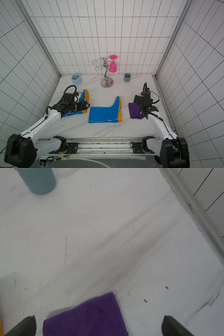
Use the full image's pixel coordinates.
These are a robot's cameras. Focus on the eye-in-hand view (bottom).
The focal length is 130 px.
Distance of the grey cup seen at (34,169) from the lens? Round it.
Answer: 11 inches
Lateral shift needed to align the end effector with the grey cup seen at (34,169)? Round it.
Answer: 6 inches to the left
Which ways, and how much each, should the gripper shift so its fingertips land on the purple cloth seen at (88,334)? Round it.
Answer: 1 inch to the left / 4 inches down / 2 inches forward
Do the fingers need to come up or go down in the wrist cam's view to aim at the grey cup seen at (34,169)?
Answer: up
